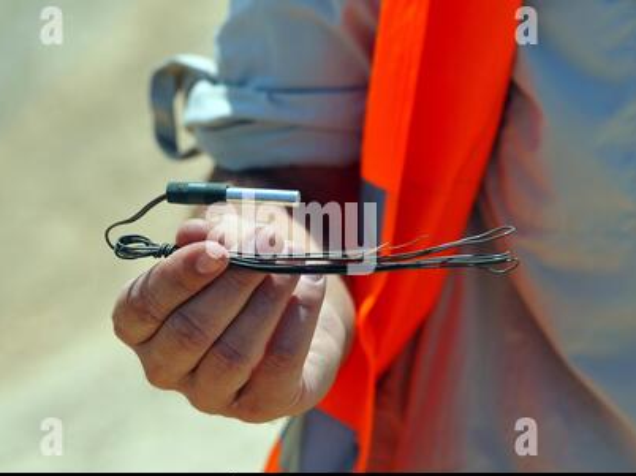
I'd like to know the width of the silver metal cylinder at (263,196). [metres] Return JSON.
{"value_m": 0.006}

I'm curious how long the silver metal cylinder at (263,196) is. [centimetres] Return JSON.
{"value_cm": 3.3}

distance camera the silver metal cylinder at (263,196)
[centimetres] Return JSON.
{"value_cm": 70.3}

